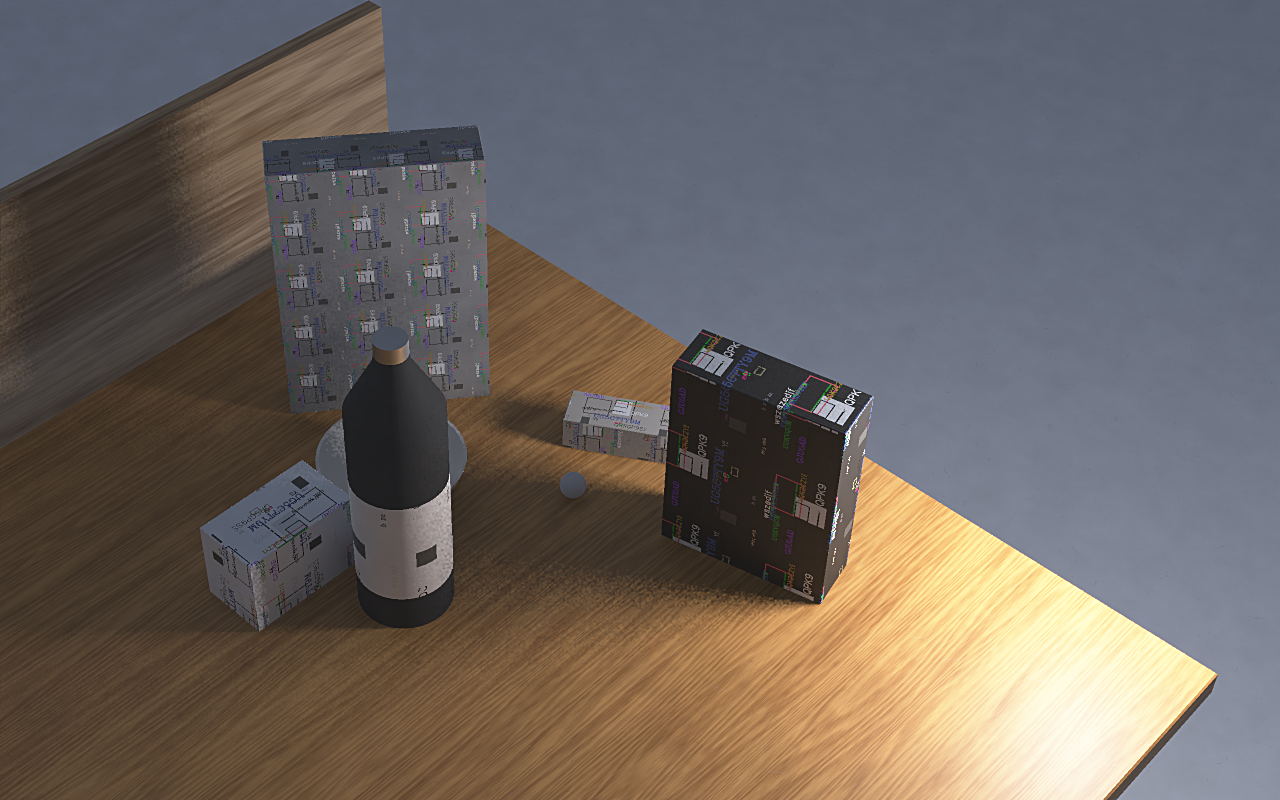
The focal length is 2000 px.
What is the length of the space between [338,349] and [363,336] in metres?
0.029

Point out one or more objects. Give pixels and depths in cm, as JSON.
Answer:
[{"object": "box", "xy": [380, 257], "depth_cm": 188.7}, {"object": "ball", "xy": [573, 485], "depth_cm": 191.5}]

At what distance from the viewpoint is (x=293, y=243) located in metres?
1.857

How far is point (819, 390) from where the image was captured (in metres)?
1.735

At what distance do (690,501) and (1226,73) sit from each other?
228.2 cm

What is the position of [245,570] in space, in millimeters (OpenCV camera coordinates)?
(-345, 149, 1748)

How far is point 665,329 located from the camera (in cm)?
315.9

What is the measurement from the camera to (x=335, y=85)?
2194 mm

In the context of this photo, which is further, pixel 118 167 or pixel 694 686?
pixel 118 167

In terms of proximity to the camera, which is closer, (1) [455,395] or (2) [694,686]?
(2) [694,686]

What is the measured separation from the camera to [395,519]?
1708 millimetres

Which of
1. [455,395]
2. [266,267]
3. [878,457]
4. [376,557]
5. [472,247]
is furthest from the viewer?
[878,457]

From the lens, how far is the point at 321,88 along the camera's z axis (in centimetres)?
217.9

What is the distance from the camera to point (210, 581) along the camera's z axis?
5.960 ft

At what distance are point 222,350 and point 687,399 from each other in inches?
22.14

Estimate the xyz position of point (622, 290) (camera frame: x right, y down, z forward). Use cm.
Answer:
(-2.8, -17.6, 322.5)

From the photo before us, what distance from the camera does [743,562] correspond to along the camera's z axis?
186.5 centimetres

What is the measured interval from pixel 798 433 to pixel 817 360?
140.6 cm
